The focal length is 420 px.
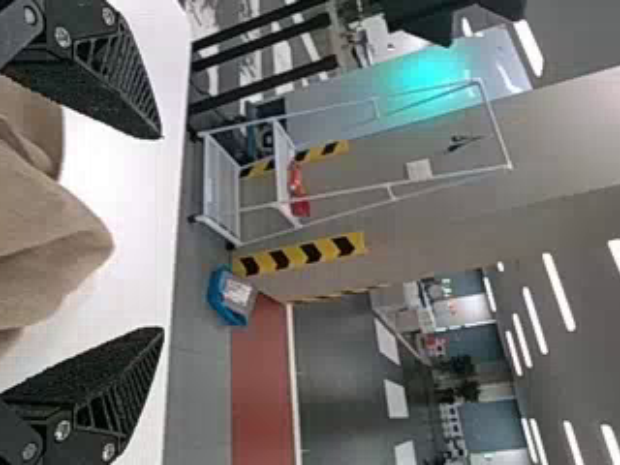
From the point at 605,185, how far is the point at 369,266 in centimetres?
127.6

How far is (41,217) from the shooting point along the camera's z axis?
341mm

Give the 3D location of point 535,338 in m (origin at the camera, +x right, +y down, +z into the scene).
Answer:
(4.418, 2.067, 8.048)

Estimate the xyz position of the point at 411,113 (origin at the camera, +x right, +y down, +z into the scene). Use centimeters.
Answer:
(60.0, -70.2, 245.1)

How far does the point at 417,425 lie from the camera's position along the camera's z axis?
8.579 metres

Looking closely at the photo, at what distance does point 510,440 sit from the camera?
12821 millimetres

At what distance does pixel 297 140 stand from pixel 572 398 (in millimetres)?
6356

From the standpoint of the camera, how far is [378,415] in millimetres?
5405

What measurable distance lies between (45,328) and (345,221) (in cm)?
198.0

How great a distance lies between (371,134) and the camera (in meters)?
2.503

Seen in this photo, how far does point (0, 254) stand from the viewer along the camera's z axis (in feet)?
1.054

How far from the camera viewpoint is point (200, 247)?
2215mm

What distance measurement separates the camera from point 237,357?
7.617ft

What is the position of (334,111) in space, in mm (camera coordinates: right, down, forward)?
(154, -762, 2638)

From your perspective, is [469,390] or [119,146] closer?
[119,146]

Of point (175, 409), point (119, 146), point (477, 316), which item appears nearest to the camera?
point (119, 146)

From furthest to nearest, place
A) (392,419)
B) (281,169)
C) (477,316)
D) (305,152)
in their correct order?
(477,316) → (392,419) → (305,152) → (281,169)

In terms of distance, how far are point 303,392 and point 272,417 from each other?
22.72 inches

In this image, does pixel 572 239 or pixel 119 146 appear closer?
pixel 119 146

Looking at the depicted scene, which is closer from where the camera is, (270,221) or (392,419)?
(270,221)

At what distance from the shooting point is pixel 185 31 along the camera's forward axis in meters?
0.785

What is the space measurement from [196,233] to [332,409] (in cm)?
228.6

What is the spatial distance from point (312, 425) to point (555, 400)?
21.643ft
